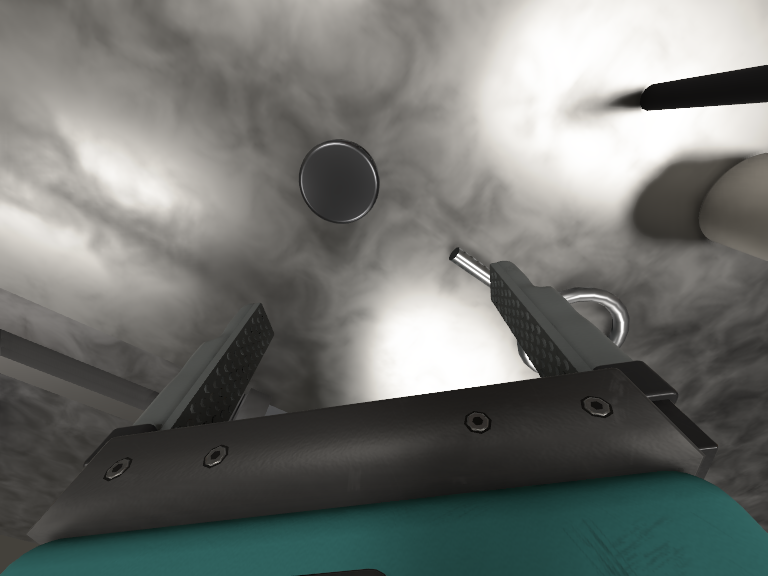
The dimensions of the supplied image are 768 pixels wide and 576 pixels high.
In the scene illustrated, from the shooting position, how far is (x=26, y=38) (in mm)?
238

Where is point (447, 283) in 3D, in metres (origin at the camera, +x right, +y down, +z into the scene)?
(0.069, -0.005, 0.338)

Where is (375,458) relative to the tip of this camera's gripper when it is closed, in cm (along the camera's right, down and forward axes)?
(0.2, 2.3, -9.9)

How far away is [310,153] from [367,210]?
6.0 centimetres

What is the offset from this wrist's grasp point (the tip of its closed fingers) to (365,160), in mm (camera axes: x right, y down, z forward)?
(-10, -103, 81)

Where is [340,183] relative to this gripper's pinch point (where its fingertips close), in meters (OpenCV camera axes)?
(-0.030, -0.088, 0.089)

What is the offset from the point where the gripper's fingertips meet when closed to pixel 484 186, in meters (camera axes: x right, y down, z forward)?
(0.099, -0.102, 0.139)

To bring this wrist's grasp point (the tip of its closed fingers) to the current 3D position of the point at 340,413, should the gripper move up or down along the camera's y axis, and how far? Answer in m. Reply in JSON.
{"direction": "down", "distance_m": 0.020}

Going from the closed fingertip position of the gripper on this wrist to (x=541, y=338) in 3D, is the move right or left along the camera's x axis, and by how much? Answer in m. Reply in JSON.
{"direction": "right", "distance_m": 0.054}

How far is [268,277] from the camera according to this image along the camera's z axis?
0.33 metres

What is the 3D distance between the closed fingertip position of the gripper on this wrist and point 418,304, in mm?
202

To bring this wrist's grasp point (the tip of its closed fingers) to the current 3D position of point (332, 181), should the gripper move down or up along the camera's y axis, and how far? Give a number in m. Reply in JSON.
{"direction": "up", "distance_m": 0.089}

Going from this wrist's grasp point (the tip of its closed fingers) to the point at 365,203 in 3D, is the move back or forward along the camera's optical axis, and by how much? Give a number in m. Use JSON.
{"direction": "forward", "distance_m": 0.096}

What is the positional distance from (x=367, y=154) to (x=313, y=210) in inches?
2.41

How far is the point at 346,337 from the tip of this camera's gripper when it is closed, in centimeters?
22.7

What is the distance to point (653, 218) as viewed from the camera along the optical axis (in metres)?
0.31

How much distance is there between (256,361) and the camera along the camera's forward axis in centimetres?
13.7

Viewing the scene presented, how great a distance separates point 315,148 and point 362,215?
60 mm

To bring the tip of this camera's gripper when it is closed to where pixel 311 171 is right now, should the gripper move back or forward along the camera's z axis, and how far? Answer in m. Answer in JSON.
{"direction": "forward", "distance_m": 0.084}

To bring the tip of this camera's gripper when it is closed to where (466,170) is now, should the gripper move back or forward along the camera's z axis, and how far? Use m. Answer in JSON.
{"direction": "forward", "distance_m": 0.132}
